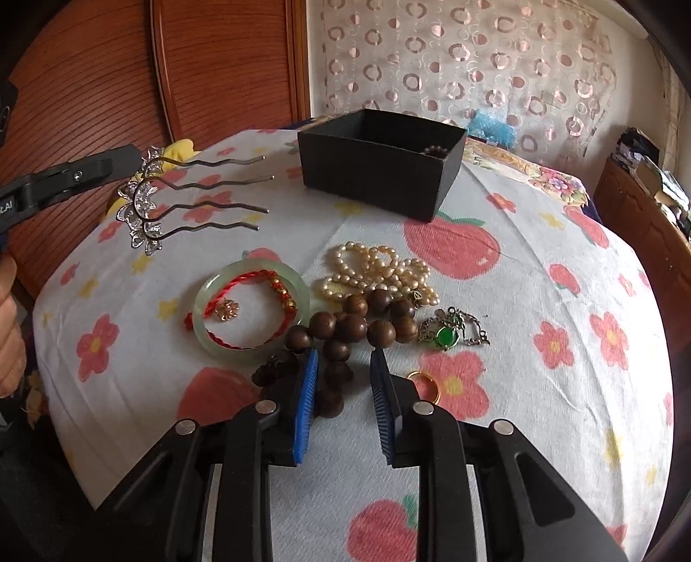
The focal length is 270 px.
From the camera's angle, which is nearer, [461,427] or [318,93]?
[461,427]

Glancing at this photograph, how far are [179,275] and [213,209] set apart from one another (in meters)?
0.087

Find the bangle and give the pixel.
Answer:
(251, 316)

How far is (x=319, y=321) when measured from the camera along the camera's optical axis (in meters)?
0.124

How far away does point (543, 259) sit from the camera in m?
0.178

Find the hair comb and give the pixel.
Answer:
(147, 196)

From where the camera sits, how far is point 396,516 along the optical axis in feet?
0.267

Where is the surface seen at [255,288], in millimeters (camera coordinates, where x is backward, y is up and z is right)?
(-163, 2, -57)

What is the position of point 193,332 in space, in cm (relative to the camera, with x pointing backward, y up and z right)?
(-14.2, -2.5, -9.2)

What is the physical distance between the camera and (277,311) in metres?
0.152

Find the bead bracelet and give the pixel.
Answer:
[346, 329]

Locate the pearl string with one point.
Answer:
(380, 270)

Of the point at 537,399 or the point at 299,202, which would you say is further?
the point at 299,202

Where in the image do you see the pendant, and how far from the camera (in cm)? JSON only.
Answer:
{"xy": [449, 333], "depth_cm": 12.8}

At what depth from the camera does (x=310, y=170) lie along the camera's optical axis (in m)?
0.224

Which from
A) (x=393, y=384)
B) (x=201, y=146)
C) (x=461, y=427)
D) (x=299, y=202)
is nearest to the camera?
(x=461, y=427)

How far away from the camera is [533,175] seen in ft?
3.042

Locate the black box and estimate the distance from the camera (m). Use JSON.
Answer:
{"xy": [380, 173], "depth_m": 0.191}

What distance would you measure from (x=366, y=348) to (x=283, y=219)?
0.431 feet

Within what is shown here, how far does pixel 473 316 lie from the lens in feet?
0.472

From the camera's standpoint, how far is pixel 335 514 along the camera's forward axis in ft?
0.273

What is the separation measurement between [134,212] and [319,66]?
7.847 feet

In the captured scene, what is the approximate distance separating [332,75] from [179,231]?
2.275 metres
